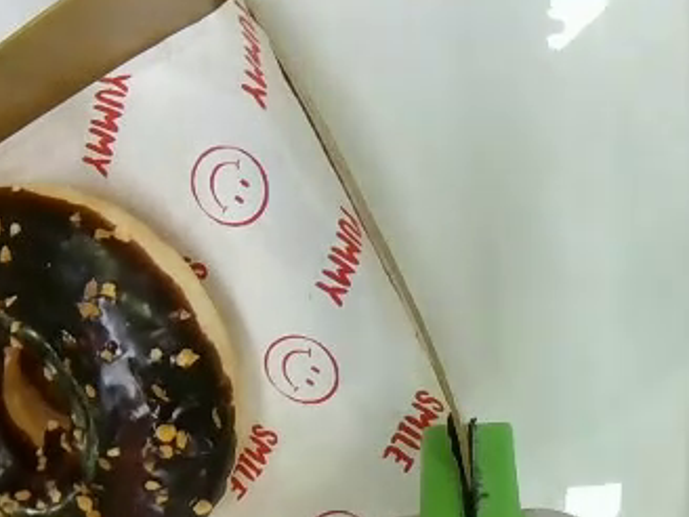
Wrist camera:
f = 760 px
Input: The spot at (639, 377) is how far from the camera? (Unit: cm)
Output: 17.0cm
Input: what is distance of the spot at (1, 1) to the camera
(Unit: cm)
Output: 15.9cm
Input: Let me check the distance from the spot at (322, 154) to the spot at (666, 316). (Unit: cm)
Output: 8.6cm
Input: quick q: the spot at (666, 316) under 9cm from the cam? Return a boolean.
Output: false
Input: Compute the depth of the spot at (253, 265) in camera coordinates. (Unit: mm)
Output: 164mm
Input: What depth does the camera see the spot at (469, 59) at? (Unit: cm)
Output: 14.9cm
